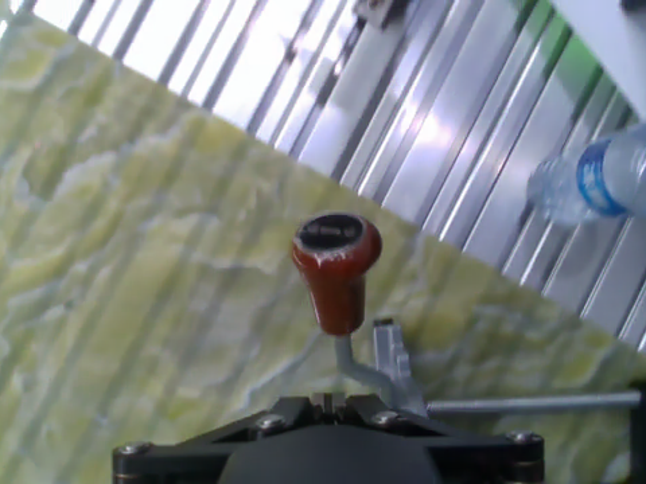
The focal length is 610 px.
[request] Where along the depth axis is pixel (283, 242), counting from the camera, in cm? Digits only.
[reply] 50
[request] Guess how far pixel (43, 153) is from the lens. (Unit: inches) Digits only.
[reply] 19
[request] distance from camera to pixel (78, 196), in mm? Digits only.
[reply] 493
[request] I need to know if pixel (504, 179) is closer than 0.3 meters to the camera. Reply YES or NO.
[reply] NO
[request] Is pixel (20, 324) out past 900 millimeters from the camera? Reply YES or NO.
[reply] NO
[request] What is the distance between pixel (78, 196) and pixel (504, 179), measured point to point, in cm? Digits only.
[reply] 35
